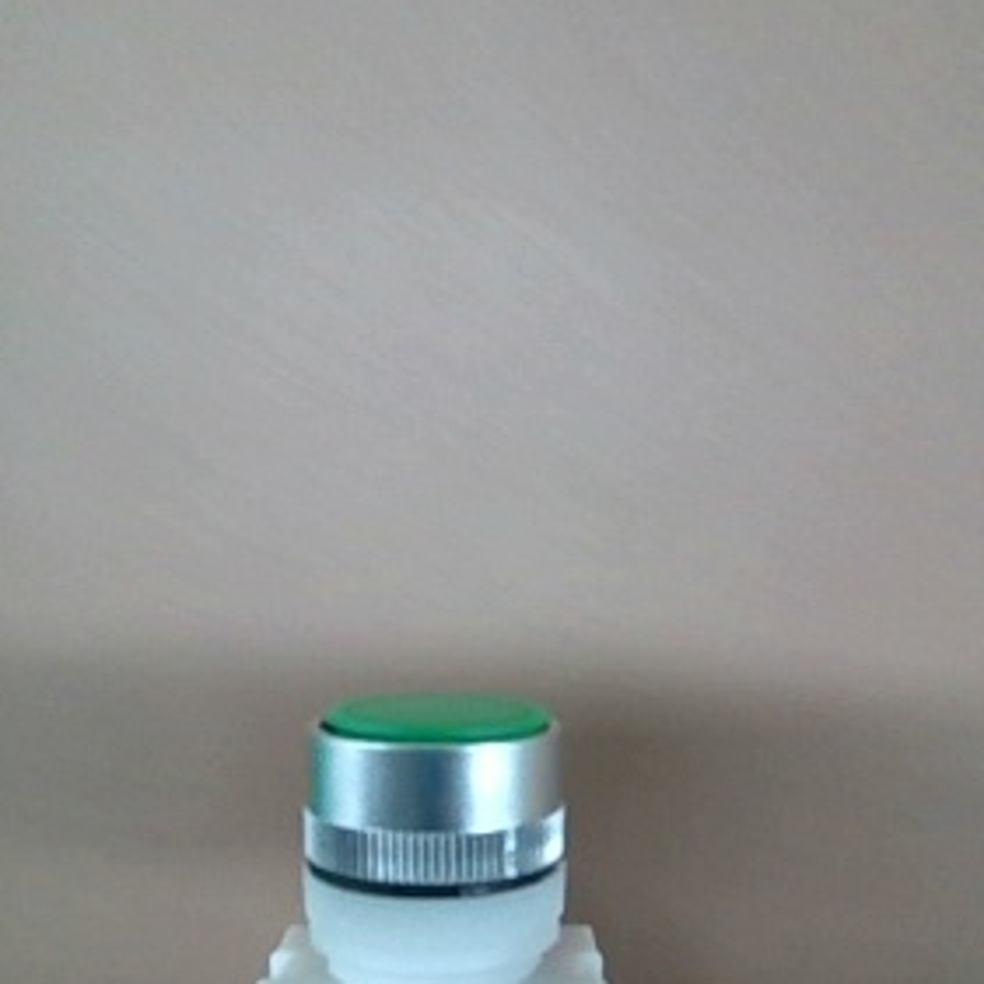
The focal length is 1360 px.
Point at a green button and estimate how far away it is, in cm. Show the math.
Location: (425, 716)
Edge pixels: (323, 719), (551, 719)
Size in pixels = 551 − 323 = 228 px
Real size ≈ 2.5 cm
Depth = focal length × real size / size in pixels = 1360 × 2.5 / 228 = 14.9 cm
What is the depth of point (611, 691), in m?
0.218
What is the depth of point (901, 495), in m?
0.216
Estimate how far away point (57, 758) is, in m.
0.219
